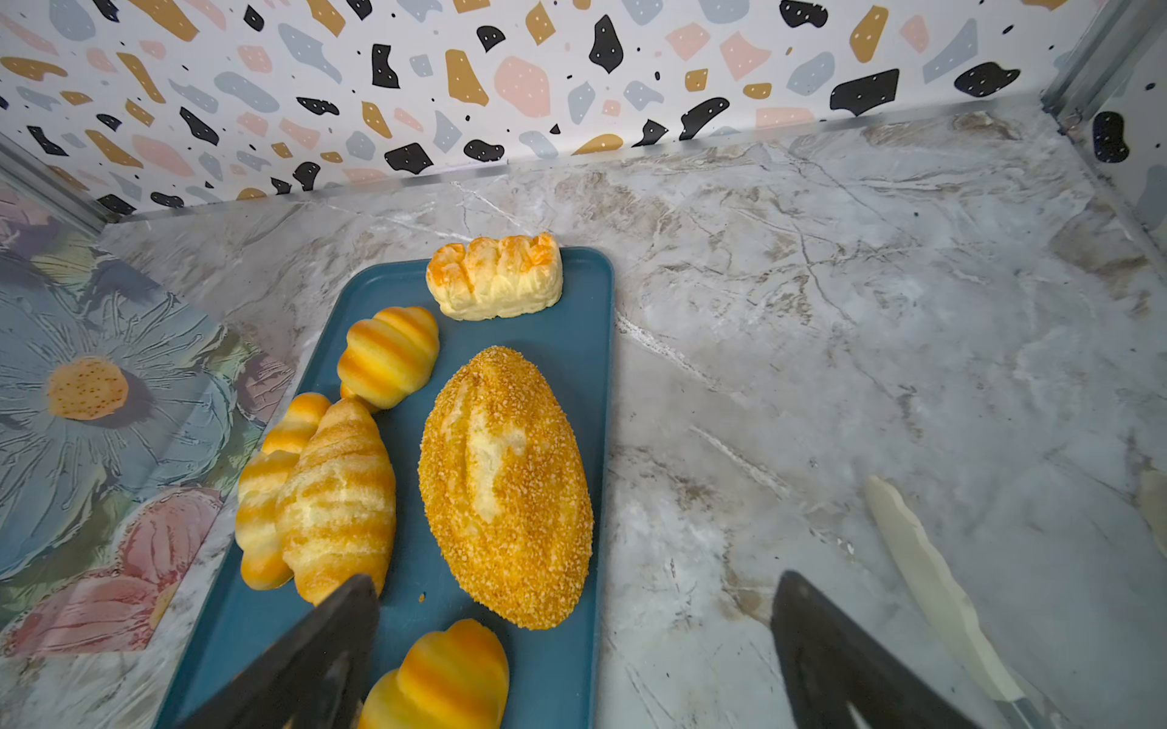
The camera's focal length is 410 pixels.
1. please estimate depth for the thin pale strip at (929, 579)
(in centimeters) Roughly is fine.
About 19 cm.
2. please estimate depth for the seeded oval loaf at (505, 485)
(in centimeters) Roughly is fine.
About 22 cm.
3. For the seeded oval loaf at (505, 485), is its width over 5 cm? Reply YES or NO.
YES
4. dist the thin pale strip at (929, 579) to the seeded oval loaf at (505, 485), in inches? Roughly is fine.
roughly 8 in
